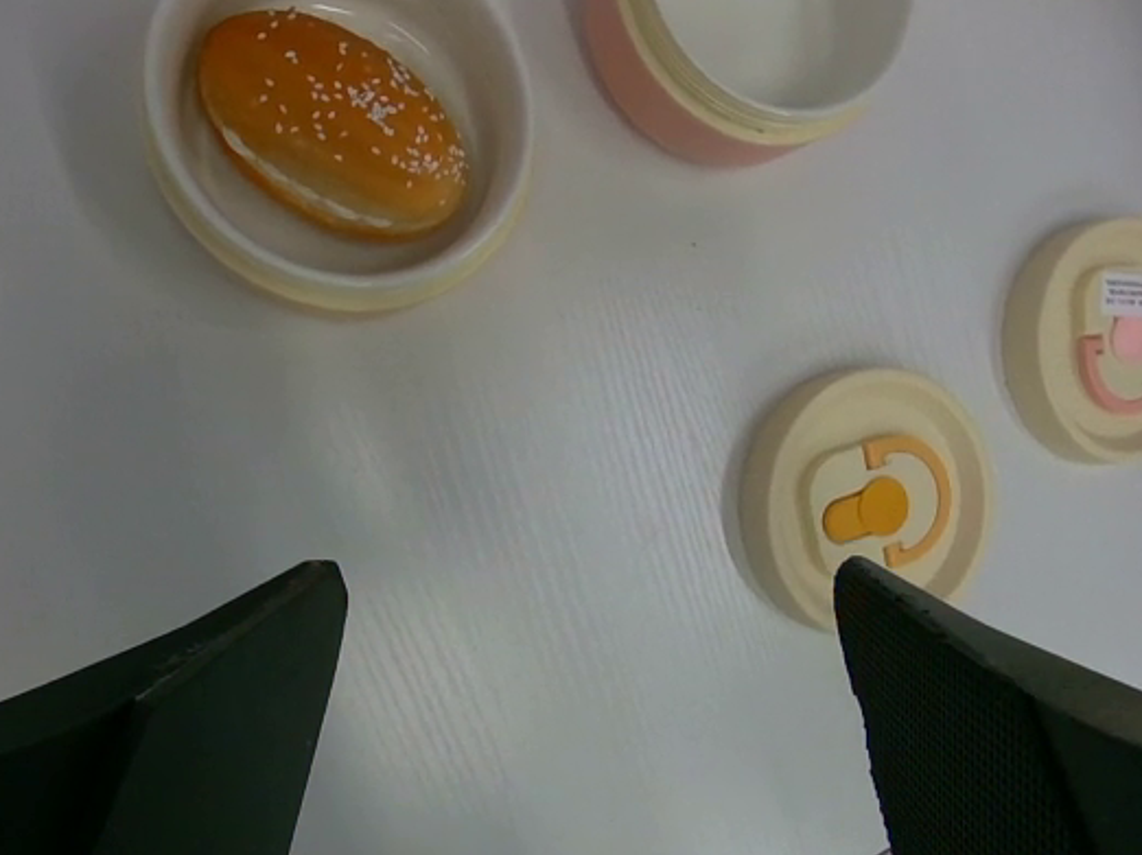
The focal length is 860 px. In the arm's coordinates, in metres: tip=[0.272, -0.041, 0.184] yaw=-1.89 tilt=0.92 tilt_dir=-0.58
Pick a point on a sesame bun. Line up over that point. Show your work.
Sesame bun: at (318, 114)
Spot straight below the gripper: (436, 527)
Error right in the image ≈ -0.042 m
Error up in the image ≈ 0.119 m
Image right, in the arm's axes = (cos(yaw), sin(yaw)) = (cos(-1.89), sin(-1.89)) = (-0.314, -0.949)
Image up, in the arm's axes = (-sin(yaw), cos(yaw)) = (0.949, -0.314)
Move = error right × image right + error up × image up = -0.042 × (-0.314, -0.949) + 0.119 × (0.949, -0.314) = (0.126, 0.002) m
Goal = tip + move = (0.272, -0.041) + (0.126, 0.002) = (0.398, -0.039) m
Length of the move = √(0.126² + 0.002²) = 0.126 m
Lined up before the move (within 0.02 m)? 0.126 ≥ 0.02, so no
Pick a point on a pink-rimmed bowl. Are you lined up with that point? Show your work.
Pink-rimmed bowl: at (736, 53)
Spot straight below the gripper: (436, 527)
Error right in the image ≈ 0.118 m
Error up in the image ≈ 0.188 m
Image right, in the arm's axes = (cos(yaw), sin(yaw)) = (cos(-1.89), sin(-1.89)) = (-0.314, -0.949)
Image up, in the arm's axes = (-sin(yaw), cos(yaw)) = (0.949, -0.314)
Move = error right × image right + error up × image up = 0.118 × (-0.314, -0.949) + 0.188 × (0.949, -0.314) = (0.141, -0.171) m
Goal = tip + move = (0.272, -0.041) + (0.141, -0.171) = (0.413, -0.212) m
Length of the move = √(0.141² + (-0.171)²) = 0.222 m
Lined up (within 0.02 m)? 0.222 ≥ 0.02, so no
